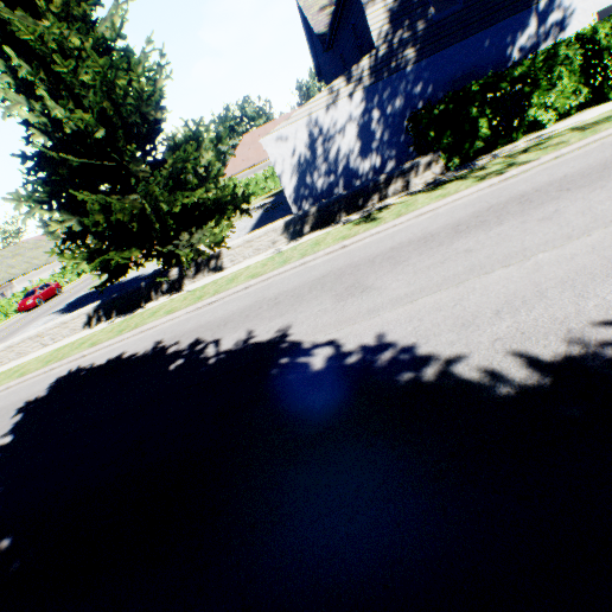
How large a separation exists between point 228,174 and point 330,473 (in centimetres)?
5565

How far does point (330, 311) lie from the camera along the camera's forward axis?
644cm

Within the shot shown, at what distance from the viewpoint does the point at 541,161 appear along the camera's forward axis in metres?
8.97

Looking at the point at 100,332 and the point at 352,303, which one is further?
the point at 100,332

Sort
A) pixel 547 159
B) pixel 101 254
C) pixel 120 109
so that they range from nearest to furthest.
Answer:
pixel 547 159 → pixel 120 109 → pixel 101 254

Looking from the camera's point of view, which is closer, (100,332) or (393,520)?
(393,520)

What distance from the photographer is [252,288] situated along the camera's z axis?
32.2 ft

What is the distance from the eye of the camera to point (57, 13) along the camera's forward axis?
10.8m

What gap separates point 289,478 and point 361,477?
27.5 inches

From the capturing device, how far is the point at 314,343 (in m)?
5.62

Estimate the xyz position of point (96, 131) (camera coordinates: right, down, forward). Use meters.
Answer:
(-6.05, -5.05, 10.88)

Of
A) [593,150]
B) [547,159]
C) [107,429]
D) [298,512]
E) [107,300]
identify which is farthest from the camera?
[107,300]

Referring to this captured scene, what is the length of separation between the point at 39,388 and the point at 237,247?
6.88 meters

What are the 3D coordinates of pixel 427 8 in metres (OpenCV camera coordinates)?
(4.15, -10.17, 13.21)

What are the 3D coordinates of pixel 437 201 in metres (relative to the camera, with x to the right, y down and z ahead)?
(3.23, -2.59, 9.49)

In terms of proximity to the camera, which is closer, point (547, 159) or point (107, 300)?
point (547, 159)

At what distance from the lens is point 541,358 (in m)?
3.53

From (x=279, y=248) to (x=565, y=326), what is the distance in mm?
9474

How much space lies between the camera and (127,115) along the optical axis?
1138 cm

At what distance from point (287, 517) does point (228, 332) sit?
4842 mm

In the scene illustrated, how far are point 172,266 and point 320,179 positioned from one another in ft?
22.1

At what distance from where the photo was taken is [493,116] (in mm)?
11595

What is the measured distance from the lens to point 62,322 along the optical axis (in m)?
13.6
